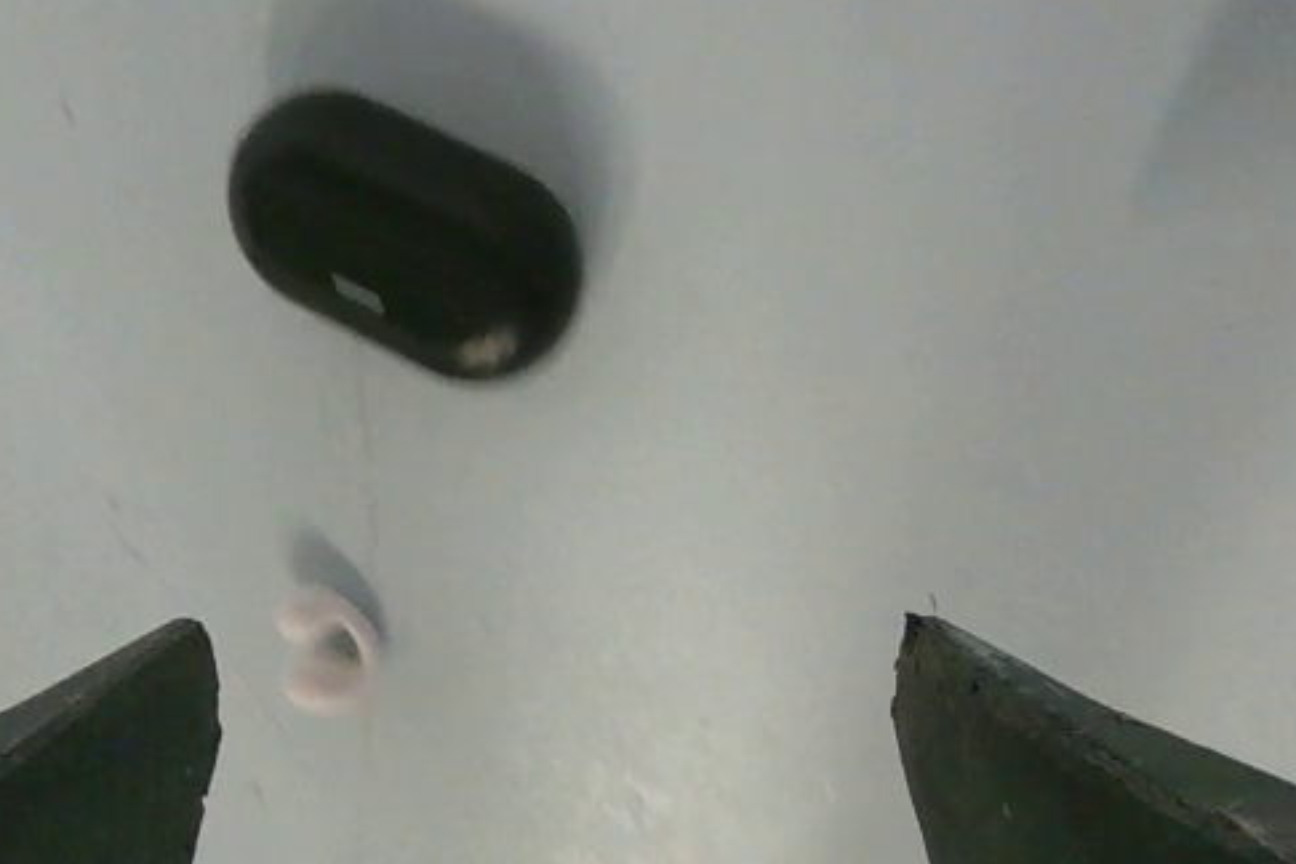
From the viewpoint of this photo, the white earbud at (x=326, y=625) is 25.3 cm away.
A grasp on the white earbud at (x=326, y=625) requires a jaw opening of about 2.0 cm.
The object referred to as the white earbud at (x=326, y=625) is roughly 2.7 cm long.
